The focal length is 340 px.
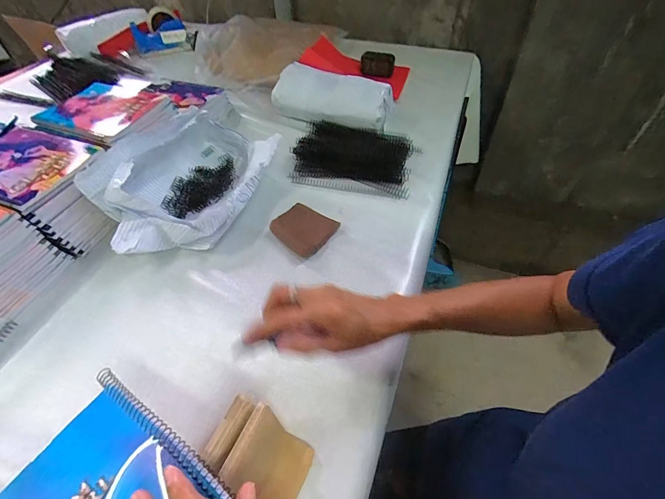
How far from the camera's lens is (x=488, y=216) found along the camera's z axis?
1.416m

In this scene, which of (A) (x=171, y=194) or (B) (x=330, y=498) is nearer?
(B) (x=330, y=498)

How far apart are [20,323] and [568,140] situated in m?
1.499

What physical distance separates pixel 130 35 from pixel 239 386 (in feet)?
3.847

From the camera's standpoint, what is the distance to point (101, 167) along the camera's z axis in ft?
1.686

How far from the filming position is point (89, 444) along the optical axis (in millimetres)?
269

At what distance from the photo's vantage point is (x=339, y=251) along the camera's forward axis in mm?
527

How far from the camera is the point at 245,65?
2.857 feet

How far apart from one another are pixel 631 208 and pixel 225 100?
1.483 m

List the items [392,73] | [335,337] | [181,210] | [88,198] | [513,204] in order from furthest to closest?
[513,204] > [392,73] > [181,210] > [88,198] > [335,337]

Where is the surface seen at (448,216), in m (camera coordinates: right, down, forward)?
(0.497, -0.142, 1.440)

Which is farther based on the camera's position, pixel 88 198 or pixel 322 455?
pixel 88 198

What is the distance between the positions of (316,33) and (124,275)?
32.63 inches

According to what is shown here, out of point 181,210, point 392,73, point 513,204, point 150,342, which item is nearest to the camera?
point 150,342

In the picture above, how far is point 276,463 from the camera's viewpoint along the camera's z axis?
0.336 m

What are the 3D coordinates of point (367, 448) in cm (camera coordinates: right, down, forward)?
(3.8, 21.4, 36.0)

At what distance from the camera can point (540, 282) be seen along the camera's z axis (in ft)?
1.284

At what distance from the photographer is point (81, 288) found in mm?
507

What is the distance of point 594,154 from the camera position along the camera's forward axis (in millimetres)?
1170

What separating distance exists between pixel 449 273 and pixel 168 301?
1.184 meters

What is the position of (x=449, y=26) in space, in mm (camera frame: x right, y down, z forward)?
(371, -710, 1067)

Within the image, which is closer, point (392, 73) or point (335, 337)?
point (335, 337)

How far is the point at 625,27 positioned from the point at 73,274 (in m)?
1.375
